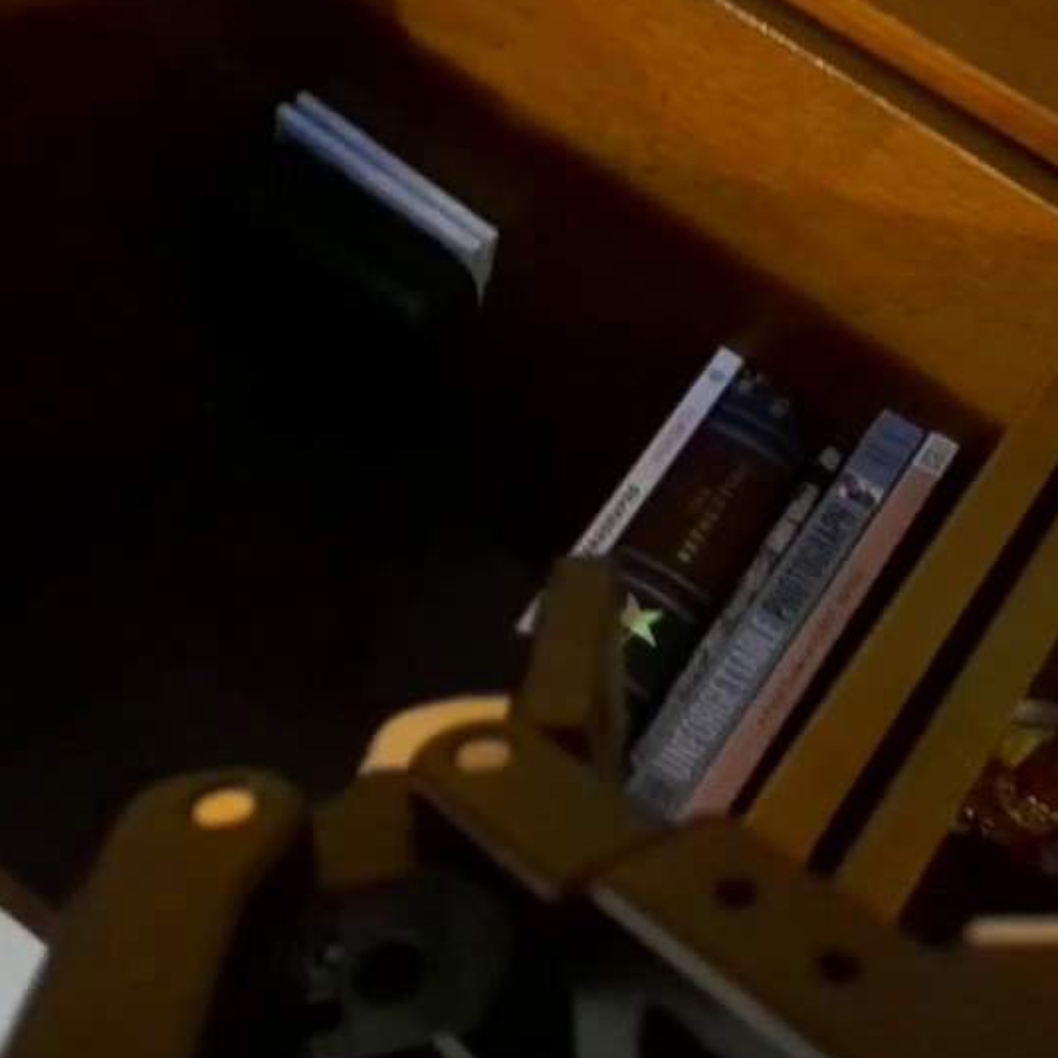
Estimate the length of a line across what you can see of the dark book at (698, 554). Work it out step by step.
Physical size ≈ 4.4 cm
Edges: (637, 515), (738, 580)
Size in the image = sqrt((738 - 637)^2 + (580 - 515)^2) = 120 px
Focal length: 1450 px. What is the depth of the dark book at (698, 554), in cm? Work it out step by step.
Distance from the camera = focal length * physical size / size in the image = 1450 * 4.4 / 120 = 53.2 cm
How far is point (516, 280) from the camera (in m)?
0.636
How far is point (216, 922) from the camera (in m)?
0.096
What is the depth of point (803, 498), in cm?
55.6
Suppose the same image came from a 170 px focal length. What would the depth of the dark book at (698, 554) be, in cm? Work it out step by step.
Distance from the camera = focal length * physical size / size in the image = 170 * 4.4 / 120 = 6.2 cm
